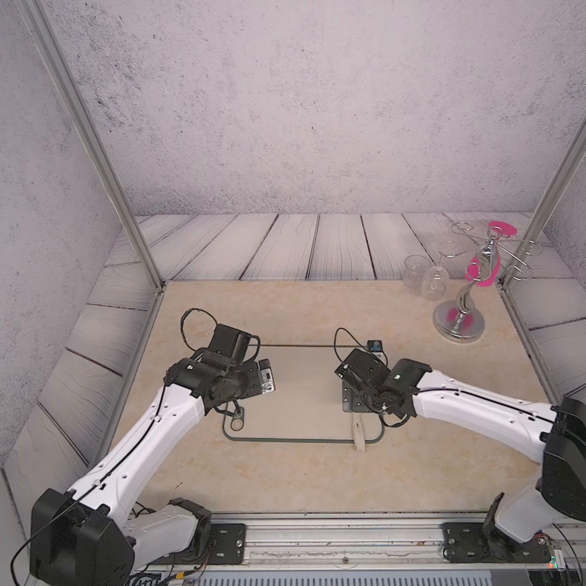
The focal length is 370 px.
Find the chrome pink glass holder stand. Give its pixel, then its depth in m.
(453, 321), 1.118 m
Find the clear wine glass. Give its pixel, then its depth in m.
(434, 281), 1.037 m
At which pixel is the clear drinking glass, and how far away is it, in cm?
(413, 265), 121.9 cm
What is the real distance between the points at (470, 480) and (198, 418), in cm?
64.1
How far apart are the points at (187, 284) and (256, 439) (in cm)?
60.9
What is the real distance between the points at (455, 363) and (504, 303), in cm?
32.0
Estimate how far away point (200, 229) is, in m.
1.12
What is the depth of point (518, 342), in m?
1.08
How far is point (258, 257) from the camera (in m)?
1.20
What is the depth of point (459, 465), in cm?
85.2
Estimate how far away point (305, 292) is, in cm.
122.0
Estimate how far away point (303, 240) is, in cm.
114.9
